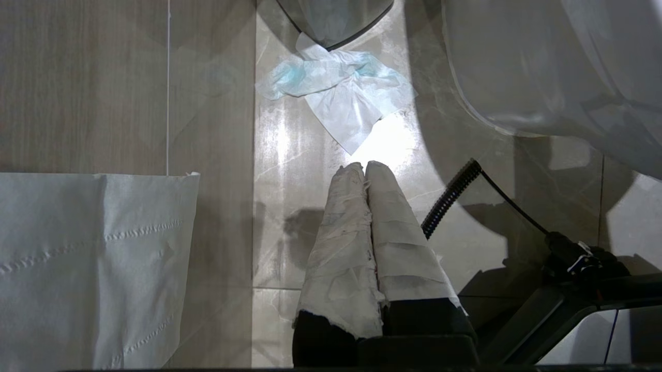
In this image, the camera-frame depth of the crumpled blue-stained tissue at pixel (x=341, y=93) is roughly 593 millimetres.
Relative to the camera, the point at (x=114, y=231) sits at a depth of 121 millimetres.
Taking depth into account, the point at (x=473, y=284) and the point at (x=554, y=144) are 289 millimetres apart.
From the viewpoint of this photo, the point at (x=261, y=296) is 617 millimetres away.
